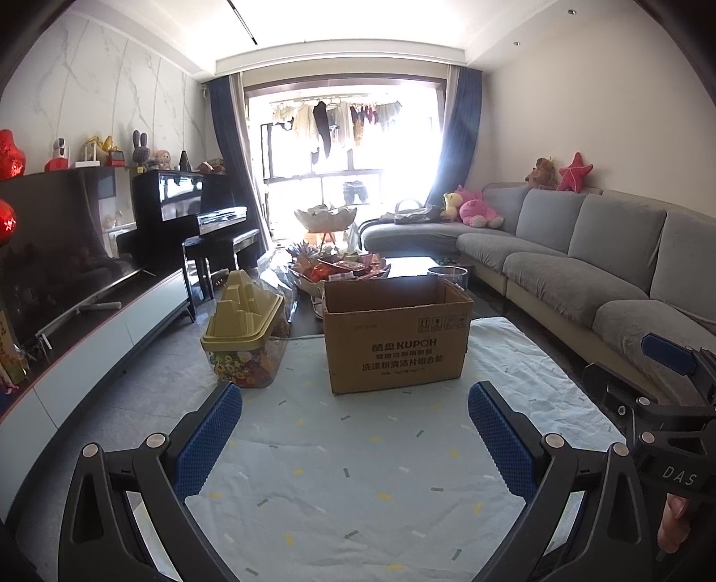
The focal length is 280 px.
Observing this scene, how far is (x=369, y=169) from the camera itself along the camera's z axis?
4033 millimetres

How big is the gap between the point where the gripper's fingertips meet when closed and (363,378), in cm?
31.1

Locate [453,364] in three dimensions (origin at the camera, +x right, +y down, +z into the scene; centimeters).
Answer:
(16.8, 10.2, 44.1)

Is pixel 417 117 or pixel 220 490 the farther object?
pixel 417 117

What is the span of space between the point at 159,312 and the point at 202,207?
1.269m

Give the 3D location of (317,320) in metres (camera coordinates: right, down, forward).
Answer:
(-0.096, 0.041, 0.719)

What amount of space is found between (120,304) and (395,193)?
4018 millimetres

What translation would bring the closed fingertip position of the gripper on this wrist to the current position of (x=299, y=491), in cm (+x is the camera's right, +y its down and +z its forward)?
(-6.6, 19.0, 14.0)

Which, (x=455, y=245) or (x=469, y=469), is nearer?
(x=469, y=469)

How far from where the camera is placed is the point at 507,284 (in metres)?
1.399

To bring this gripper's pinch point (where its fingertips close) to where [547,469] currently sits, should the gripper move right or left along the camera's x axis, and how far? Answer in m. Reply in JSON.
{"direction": "right", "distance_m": 0.053}

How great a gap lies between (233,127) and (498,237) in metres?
2.702

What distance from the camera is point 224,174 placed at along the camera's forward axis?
240.0cm

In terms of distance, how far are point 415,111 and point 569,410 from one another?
3884mm

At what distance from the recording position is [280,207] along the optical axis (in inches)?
162.88

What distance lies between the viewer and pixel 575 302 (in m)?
0.821

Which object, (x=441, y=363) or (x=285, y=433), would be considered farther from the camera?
(x=441, y=363)

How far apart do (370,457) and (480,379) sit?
0.250 metres

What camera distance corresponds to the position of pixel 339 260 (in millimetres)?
849

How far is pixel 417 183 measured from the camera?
3748mm

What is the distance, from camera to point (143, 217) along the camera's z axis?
1.403m

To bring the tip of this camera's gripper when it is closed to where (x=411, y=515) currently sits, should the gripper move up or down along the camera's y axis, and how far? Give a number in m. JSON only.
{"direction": "down", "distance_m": 0.198}

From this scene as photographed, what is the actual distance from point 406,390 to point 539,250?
5.178 ft

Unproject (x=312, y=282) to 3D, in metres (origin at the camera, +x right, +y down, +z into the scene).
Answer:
(-0.104, -0.053, 0.670)

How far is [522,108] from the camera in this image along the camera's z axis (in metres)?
1.776

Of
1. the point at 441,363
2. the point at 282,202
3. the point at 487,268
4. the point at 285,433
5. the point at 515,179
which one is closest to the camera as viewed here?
the point at 285,433

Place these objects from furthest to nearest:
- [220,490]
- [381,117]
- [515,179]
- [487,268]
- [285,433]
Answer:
[381,117] → [515,179] → [487,268] → [285,433] → [220,490]
